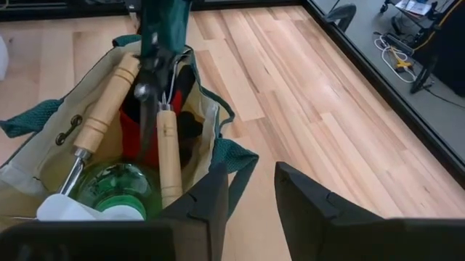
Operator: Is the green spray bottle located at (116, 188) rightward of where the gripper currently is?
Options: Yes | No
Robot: No
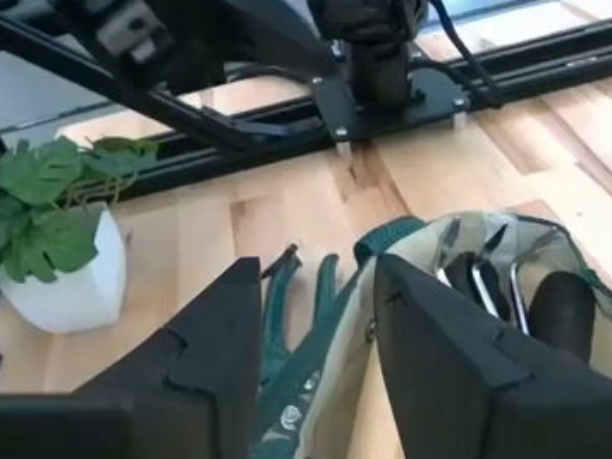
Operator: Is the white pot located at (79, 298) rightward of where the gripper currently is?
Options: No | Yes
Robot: No
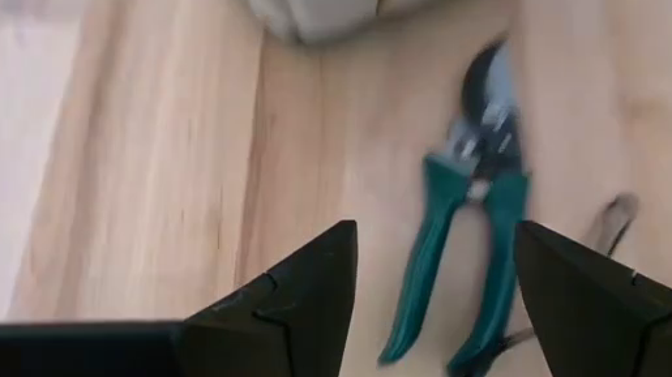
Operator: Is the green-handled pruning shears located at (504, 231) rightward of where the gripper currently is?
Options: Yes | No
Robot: Yes
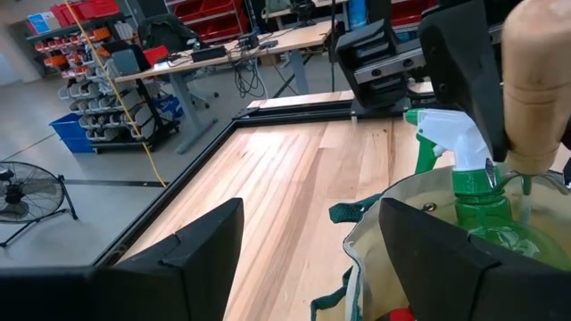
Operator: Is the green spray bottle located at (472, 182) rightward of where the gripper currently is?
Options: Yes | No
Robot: Yes
